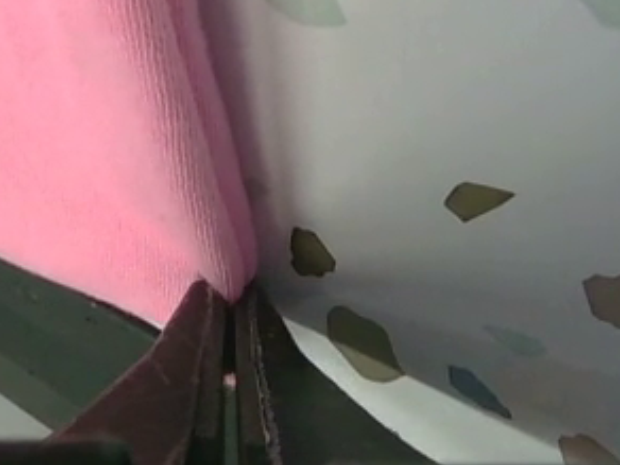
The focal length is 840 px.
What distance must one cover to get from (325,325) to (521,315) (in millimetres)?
41

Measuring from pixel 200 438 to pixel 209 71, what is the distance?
51 millimetres

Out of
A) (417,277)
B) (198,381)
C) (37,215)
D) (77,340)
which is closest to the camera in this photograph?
(198,381)

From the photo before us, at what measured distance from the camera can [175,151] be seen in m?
0.112

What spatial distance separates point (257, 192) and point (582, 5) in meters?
0.063

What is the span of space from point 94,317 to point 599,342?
13.2 cm

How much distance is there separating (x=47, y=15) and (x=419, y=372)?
8.0cm

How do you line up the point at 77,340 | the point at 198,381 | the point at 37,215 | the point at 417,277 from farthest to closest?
the point at 77,340 → the point at 37,215 → the point at 417,277 → the point at 198,381

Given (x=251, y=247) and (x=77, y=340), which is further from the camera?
(x=77, y=340)

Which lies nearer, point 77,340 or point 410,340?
point 410,340

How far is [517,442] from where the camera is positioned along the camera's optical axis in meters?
0.137

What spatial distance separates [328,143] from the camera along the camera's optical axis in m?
0.112

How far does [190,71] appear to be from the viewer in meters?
0.108

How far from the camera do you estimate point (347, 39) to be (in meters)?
0.097

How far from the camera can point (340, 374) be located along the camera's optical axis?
156 millimetres

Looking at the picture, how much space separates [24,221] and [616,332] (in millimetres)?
107

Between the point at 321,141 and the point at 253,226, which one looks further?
the point at 253,226

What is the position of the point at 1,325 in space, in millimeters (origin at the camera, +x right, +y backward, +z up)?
(-97, -256, -29)

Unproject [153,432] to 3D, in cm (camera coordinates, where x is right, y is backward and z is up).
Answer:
(-1.5, -7.9, -1.9)

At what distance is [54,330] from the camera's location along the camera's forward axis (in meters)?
0.229

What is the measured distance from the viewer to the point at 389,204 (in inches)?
4.48

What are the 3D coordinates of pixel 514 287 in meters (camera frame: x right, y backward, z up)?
(0.026, -0.111, -0.007)

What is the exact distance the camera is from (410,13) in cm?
8.9
